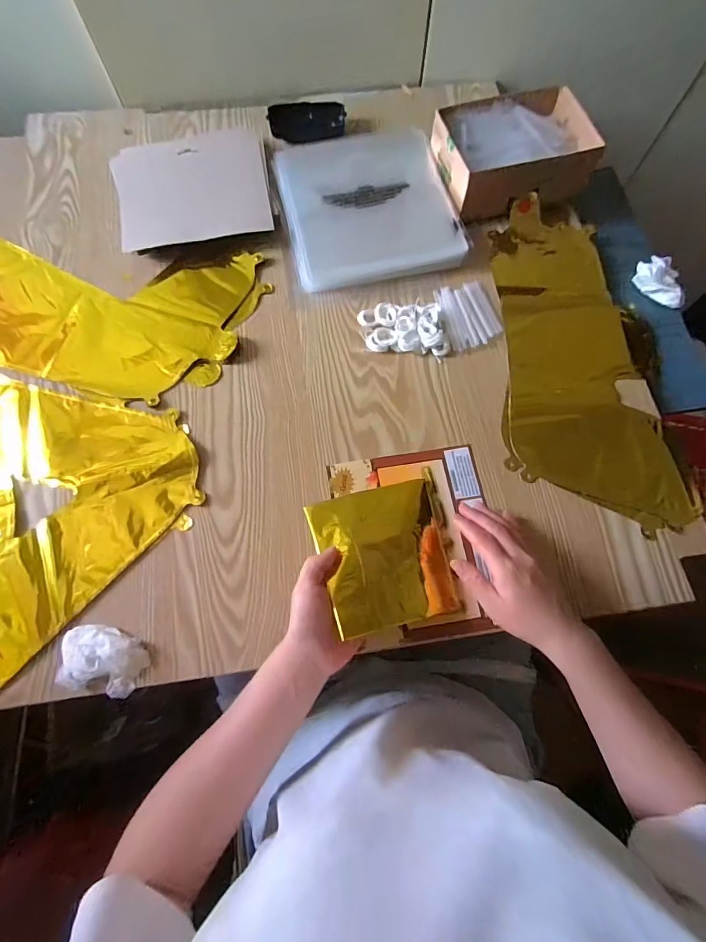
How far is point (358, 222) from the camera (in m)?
0.547
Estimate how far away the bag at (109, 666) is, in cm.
39.0
